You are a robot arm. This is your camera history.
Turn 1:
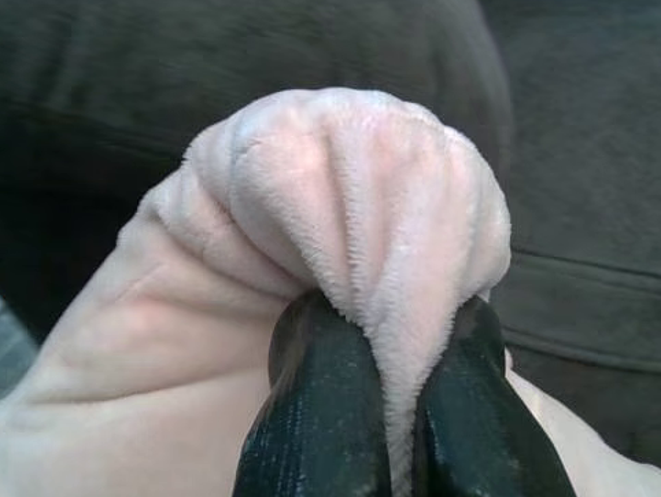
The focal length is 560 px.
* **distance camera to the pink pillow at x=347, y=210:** 3.1 inches
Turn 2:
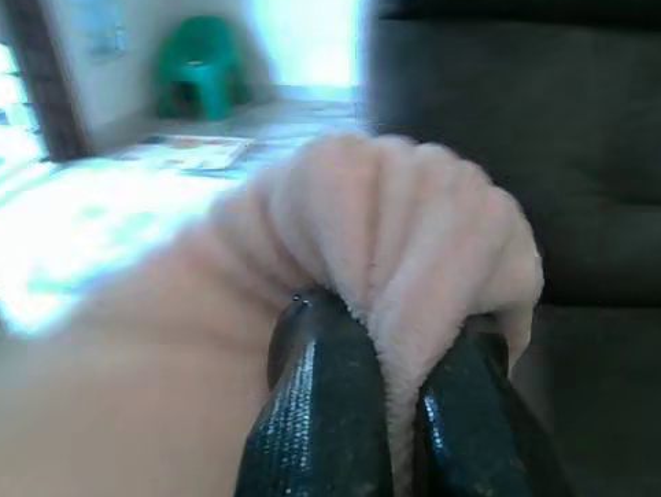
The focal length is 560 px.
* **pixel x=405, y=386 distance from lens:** 2.6 inches
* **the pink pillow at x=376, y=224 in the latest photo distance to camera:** 3.3 inches
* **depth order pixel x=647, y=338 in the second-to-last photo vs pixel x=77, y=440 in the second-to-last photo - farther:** pixel x=647, y=338 in the second-to-last photo
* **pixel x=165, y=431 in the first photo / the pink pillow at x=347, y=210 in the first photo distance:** 2.5 inches
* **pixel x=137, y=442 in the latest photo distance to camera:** 3.8 inches
